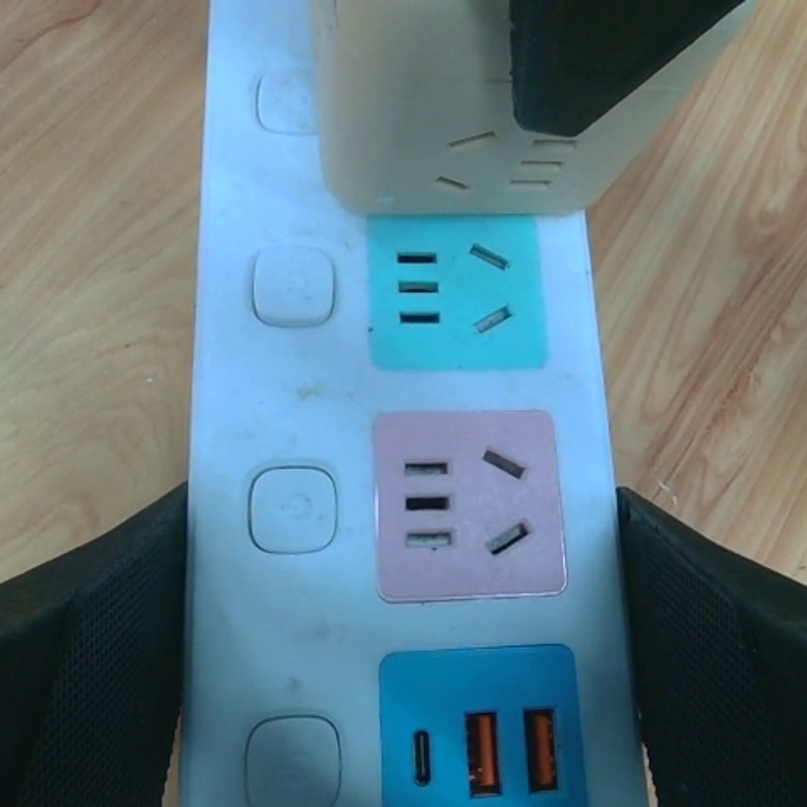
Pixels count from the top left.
- The socket near <463, 463> less wide than 20 millimetres?
A. No
B. Yes
- A
- distance camera the socket near <463, 463>
A. 64 millimetres
B. 131 millimetres
- B
- What depth would a depth sensor at the camera report for the white power strip near <409, 671>?
A. 121 millimetres
B. 198 millimetres
- A
